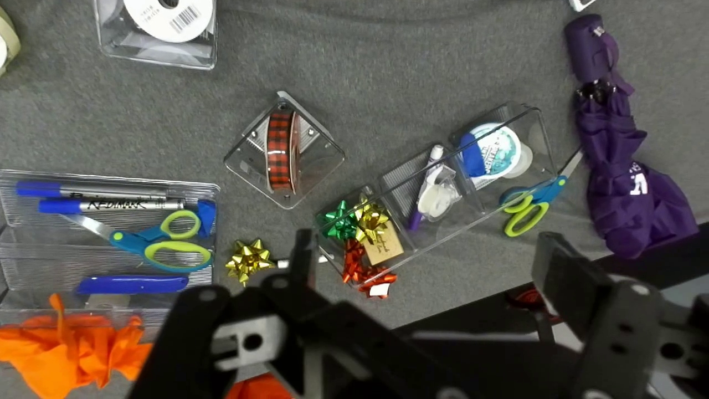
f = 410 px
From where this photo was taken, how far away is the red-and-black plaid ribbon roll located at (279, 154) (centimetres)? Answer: Around 42.1 centimetres.
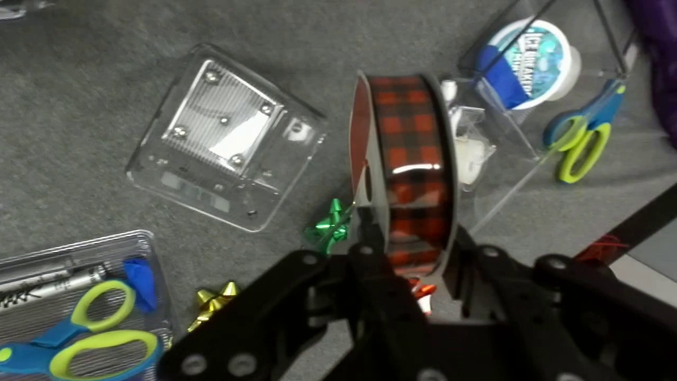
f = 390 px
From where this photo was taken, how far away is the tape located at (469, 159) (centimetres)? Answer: Around 37.4 centimetres.
